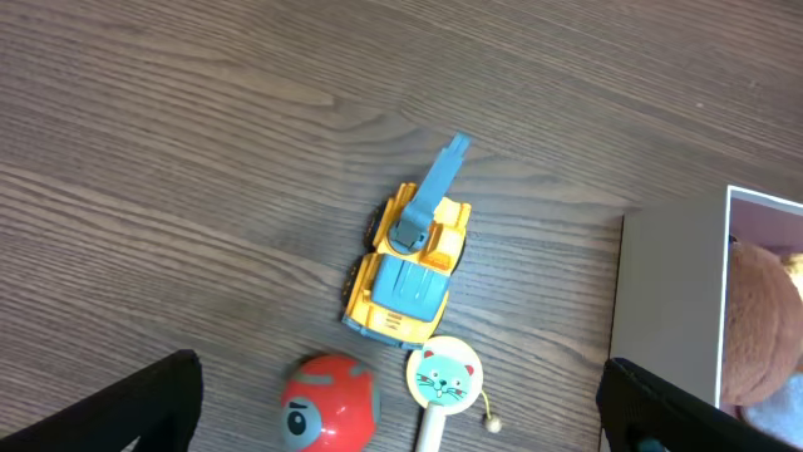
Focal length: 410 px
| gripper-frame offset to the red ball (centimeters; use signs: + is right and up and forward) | (-3.9, -10.8, 8.6) |
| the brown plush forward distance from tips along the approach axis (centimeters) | 12.4 |
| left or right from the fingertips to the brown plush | right |
